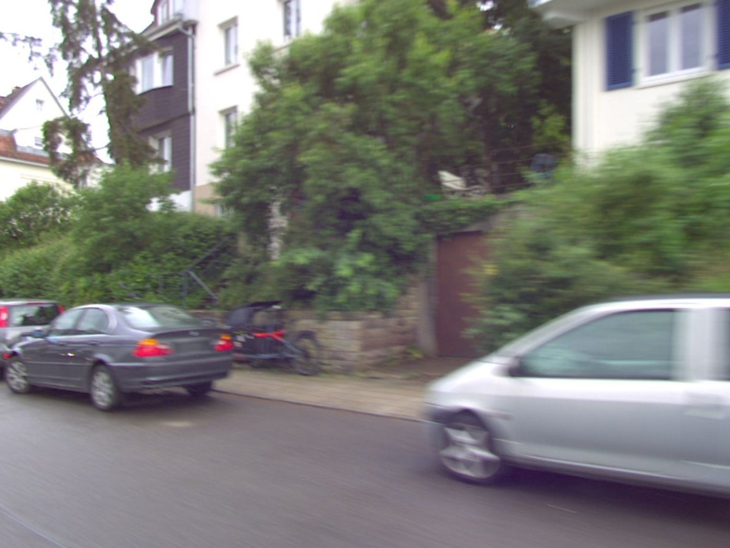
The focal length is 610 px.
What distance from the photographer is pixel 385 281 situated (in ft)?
34.9

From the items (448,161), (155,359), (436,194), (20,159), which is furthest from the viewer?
(20,159)

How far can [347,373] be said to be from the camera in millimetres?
10165

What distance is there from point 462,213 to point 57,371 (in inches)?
302

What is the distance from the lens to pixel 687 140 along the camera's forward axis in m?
9.39

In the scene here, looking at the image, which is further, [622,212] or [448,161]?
[448,161]

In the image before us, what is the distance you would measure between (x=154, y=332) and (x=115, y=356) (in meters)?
0.63

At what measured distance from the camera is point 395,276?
12.0 m

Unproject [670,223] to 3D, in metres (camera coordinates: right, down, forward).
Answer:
(3.95, -0.63, 8.00)

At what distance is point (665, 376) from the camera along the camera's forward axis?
380 centimetres

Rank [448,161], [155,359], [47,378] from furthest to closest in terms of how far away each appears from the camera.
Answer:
[448,161]
[47,378]
[155,359]

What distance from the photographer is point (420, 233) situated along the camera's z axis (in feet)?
41.0

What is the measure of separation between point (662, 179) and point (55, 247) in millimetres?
18618

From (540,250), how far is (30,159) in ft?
137

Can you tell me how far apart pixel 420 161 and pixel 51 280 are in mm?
11682

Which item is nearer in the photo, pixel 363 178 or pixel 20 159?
pixel 363 178

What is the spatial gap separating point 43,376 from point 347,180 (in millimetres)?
5666

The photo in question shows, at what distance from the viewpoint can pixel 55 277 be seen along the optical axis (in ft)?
56.4

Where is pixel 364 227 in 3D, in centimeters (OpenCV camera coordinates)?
(-2, -79, 1071)

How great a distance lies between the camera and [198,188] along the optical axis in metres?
21.7

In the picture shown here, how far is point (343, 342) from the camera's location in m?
10.4

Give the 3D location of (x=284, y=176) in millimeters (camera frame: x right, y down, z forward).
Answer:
(-1572, -1830, 11715)
